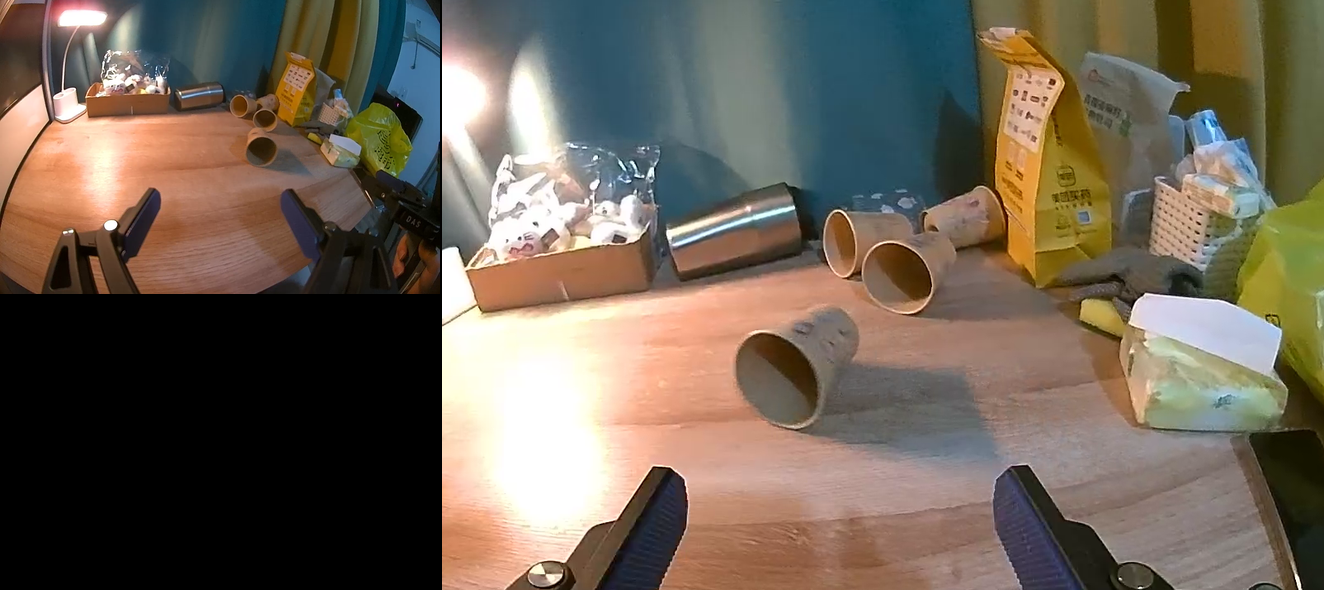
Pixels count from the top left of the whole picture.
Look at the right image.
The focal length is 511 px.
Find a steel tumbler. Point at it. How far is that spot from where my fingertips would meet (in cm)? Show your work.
Where the fingertips would meet: at (847, 478), depth ≈ 12.9 cm
Steel tumbler: at (734, 231), depth ≈ 55.9 cm
Forward = object depth − fingertip depth = 55.9 − 12.9 = 43.0 cm
Right of the fingertips ≈ -12.3 cm
Down from the fingertips ≈ -15.5 cm
Total distance = √(forward² + right² + down²) = √(43.0² + (-12.3)² + (-15.5)²) = 47.3 cm
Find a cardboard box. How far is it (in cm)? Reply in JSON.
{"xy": [568, 273], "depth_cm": 53.6}
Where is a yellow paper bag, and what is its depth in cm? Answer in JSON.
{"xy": [1050, 182], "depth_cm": 44.5}
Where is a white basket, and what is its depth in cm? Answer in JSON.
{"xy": [1197, 231], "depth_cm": 37.7}
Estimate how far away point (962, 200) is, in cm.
56.9
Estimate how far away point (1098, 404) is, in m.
0.340
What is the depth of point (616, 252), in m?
0.531
